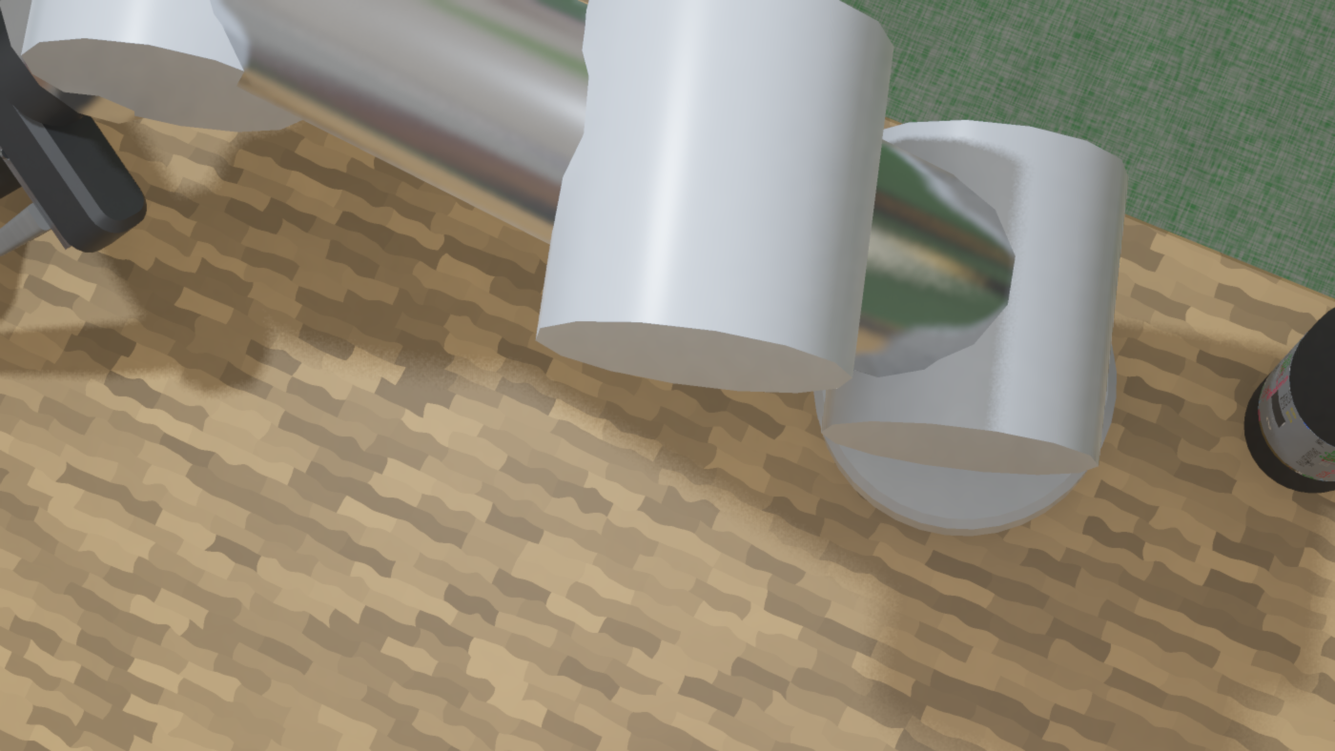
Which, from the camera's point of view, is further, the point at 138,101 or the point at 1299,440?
the point at 1299,440

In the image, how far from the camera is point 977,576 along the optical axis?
0.956 meters

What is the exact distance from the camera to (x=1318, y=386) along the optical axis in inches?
31.86

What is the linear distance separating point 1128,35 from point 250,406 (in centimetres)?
101.5

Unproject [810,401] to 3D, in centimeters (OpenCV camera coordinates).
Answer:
(6.7, 1.2, 98.0)

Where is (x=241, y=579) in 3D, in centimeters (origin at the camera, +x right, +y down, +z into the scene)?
(-20.2, 9.7, 99.4)

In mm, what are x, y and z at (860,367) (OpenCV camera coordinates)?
(68, -3, 738)

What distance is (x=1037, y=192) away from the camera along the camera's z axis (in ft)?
2.458

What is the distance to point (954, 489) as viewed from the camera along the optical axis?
0.930 meters

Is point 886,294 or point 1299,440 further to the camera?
point 1299,440

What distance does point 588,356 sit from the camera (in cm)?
69.9

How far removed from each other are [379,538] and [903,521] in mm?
246

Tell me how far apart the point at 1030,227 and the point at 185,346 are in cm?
45.5

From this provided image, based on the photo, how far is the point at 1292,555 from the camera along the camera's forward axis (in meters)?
0.943

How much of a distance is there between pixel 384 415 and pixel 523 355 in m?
0.073

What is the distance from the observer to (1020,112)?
1774 mm

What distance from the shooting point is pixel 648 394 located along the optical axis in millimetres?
989

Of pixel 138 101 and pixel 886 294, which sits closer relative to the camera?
pixel 886 294

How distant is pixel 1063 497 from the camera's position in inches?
37.50

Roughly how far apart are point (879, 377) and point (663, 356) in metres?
0.104

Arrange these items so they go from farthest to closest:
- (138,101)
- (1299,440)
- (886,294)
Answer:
(1299,440) → (138,101) → (886,294)

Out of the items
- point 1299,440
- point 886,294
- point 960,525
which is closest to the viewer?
point 886,294

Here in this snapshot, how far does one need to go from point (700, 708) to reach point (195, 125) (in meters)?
0.349
